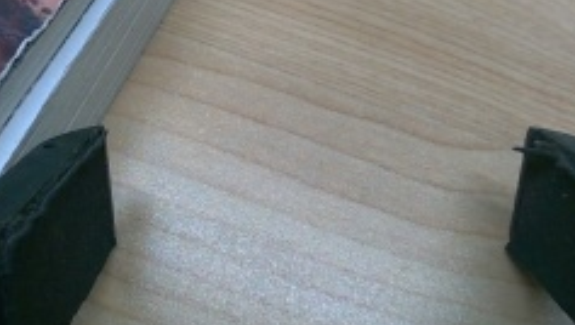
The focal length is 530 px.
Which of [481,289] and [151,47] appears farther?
[151,47]

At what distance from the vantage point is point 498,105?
0.12 meters

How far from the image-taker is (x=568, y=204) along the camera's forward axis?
0.248 feet

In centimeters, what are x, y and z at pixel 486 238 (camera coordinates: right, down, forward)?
(3.8, 1.5, 10.4)

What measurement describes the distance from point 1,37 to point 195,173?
44 mm

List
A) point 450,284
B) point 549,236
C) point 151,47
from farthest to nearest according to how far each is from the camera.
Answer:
point 151,47, point 450,284, point 549,236

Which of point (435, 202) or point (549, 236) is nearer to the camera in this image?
point (549, 236)

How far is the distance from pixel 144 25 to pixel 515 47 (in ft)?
0.28

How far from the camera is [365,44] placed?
0.12 meters

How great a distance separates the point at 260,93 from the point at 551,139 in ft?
0.19

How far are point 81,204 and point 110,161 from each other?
3.4 cm

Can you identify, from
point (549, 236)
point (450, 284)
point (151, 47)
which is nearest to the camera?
point (549, 236)

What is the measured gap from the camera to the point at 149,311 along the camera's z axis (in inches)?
3.80

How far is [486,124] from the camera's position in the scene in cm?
11.5

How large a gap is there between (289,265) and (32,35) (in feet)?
0.20

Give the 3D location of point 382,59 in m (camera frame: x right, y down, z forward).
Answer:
(0.022, -0.024, 0.122)

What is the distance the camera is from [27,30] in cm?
9.0

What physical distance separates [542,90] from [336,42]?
0.156ft

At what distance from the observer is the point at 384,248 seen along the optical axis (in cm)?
10.3

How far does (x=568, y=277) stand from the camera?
78 mm

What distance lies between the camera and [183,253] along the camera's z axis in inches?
3.98

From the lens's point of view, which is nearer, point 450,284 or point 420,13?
point 450,284

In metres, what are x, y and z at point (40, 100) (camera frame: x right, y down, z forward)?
(-0.044, -0.011, 0.091)
